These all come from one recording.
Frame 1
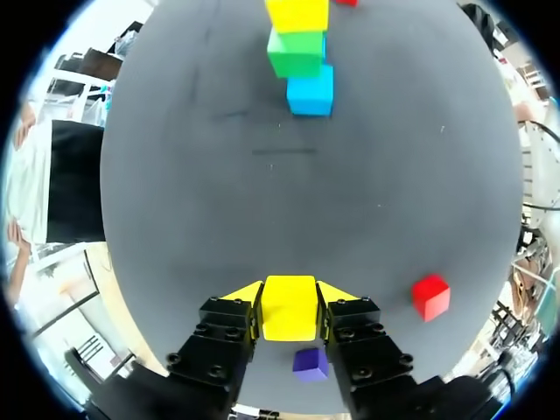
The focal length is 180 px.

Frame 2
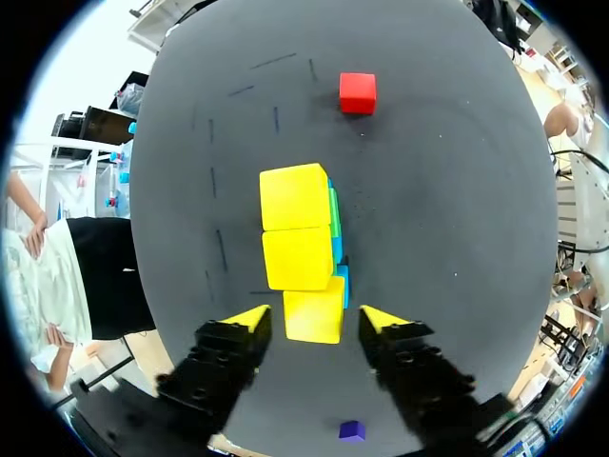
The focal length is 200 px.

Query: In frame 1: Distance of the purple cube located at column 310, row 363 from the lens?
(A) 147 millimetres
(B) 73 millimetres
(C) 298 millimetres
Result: A
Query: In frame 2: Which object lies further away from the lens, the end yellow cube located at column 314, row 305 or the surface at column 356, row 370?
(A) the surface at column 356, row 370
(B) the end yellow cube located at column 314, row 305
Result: A
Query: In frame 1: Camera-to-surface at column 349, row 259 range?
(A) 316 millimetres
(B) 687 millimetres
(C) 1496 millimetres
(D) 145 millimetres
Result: D
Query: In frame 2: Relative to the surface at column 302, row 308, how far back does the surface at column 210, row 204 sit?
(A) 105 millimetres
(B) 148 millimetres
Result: A
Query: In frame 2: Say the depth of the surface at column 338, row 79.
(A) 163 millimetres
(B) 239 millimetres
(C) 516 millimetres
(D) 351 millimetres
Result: A
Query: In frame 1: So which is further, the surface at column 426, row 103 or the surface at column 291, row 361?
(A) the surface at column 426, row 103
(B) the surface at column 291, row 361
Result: B
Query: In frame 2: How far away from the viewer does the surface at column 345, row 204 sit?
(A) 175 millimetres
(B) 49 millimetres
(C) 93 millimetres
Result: A
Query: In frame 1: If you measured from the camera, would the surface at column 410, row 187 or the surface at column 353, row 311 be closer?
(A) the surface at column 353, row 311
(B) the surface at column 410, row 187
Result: A
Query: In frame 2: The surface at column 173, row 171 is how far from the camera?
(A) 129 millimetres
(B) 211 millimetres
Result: B
